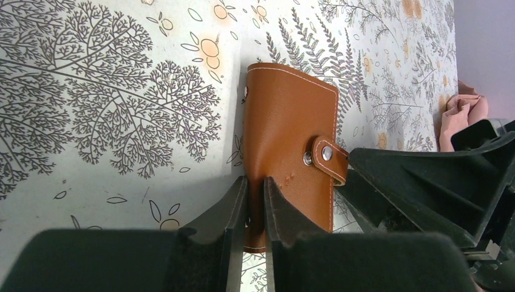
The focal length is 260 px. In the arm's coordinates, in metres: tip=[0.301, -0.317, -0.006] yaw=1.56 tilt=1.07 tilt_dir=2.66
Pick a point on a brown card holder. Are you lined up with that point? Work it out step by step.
Brown card holder: at (292, 152)
Going straight down, the gripper lands at: (246, 180)
Offset right in the picture ≈ 0.024 m
Offset up in the picture ≈ 0.016 m
Picture right, in the arm's axes = (cos(yaw), sin(yaw)) = (cos(1.56), sin(1.56)) = (0.011, 1.000)
Picture up, in the arm's axes = (-sin(yaw), cos(yaw)) = (-1.000, 0.011)
Move = offset right × picture right + offset up × picture up = 0.024 × (0.011, 1.000) + 0.016 × (-1.000, 0.011) = (-0.016, 0.024) m
New position = tip + move = (0.301, -0.317) + (-0.016, 0.024) = (0.285, -0.293) m
Distance to move = √((-0.016)² + 0.024²) = 0.029 m
Lined up (within 0.02 m)? 0.029 ≥ 0.02, so no
